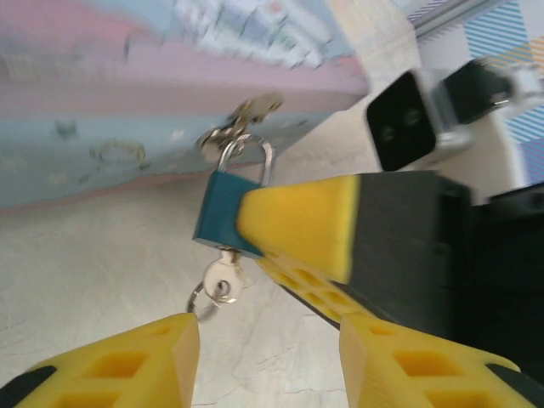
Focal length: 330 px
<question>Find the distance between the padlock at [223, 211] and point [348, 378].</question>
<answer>The padlock at [223, 211] and point [348, 378] sit about 6.0cm from each other.</answer>
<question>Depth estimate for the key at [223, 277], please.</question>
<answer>Looking through the camera, the key at [223, 277] is about 10.8cm away.</answer>
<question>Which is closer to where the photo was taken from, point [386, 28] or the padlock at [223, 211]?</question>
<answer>Between the padlock at [223, 211] and point [386, 28], the nearer to the camera turns out to be the padlock at [223, 211].</answer>
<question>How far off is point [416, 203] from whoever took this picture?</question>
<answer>The camera's distance to point [416, 203] comes out to 10.8cm.</answer>
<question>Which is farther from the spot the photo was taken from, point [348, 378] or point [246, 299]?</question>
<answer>Of point [348, 378] and point [246, 299], the one with the larger depth is point [246, 299].</answer>
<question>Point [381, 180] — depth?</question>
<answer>Point [381, 180] is at a depth of 10.6cm.</answer>
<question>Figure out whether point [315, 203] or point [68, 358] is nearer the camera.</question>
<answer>Between point [315, 203] and point [68, 358], the nearer to the camera turns out to be point [68, 358].</answer>
